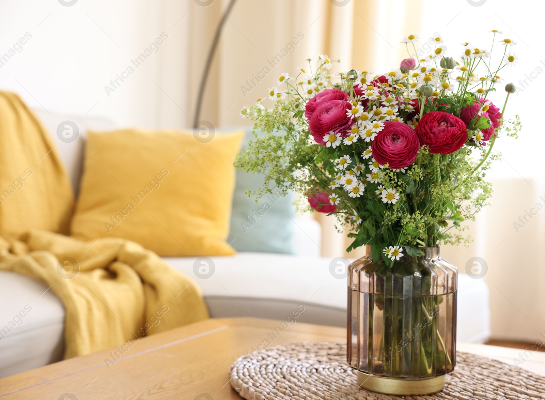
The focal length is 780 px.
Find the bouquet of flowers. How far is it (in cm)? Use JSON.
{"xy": [387, 144], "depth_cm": 102.2}
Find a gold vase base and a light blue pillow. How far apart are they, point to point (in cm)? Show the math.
Gold vase base: pixel (400, 384), depth ≈ 108.9 cm
Light blue pillow: pixel (260, 215), depth ≈ 235.5 cm
Difference across the image ≈ 30.2 cm
Depth difference = 235.5 - 108.9 = 126.6 cm
Distance = √(difference across the image² + depth difference²) = √(30.2² + 126.6²) = 130.2 cm
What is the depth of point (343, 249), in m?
3.20
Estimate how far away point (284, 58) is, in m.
3.27
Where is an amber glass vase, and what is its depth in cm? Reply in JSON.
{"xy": [402, 322], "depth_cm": 107.3}
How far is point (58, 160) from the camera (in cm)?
221.8
